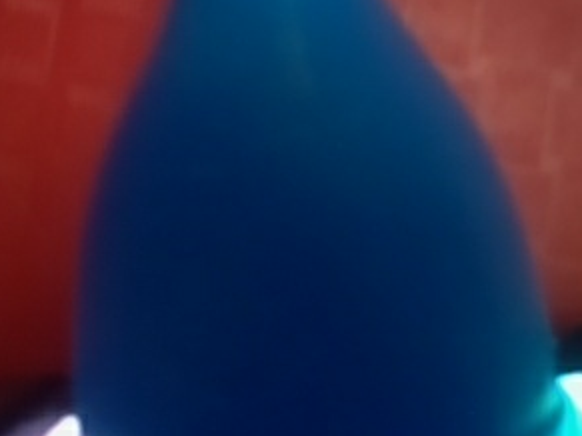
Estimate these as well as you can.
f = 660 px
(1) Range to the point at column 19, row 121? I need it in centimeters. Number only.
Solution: 8.6
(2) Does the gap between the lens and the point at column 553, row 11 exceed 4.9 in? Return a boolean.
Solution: false
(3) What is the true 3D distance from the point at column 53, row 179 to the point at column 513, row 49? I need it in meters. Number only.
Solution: 0.062
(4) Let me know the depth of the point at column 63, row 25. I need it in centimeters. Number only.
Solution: 8.5
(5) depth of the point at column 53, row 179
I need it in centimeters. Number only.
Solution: 8.7
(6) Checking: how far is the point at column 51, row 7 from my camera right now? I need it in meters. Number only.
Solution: 0.084
